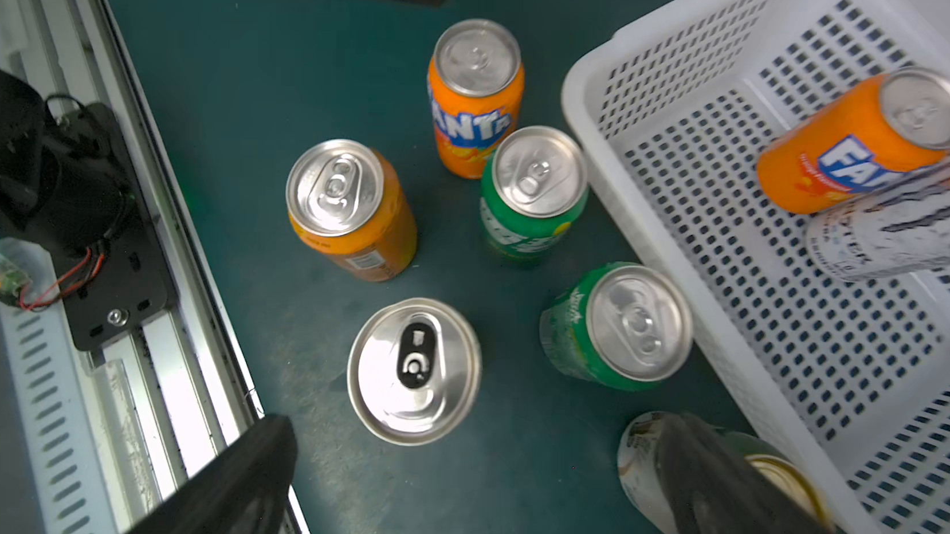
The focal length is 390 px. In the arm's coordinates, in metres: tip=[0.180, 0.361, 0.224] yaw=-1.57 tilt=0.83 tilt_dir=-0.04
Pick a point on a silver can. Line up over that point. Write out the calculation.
Silver can: pixel (415, 368)
Spot straight below the gripper: (465, 416)
Gap right in the picture ≈ -0.021 m
Gap up in the picture ≈ 0.017 m
Picture right, in the arm's axes = (cos(yaw), sin(yaw)) = (cos(-1.57), sin(-1.57)) = (0.001, -1.000)
Picture up, in the arm's axes = (-sin(yaw), cos(yaw)) = (1.000, 0.001)
Move = gap right · picture right + gap up · picture up = -0.021 · (0.001, -1.000) + 0.017 · (1.000, 0.001) = (0.017, 0.021) m
New position = tip + move = (0.180, 0.361) + (0.017, 0.021) = (0.197, 0.382) m
Distance to move = √(0.017² + 0.021²) = 0.027 m
Already lined up (within 0.02 m)? 0.027 ≥ 0.02, so no
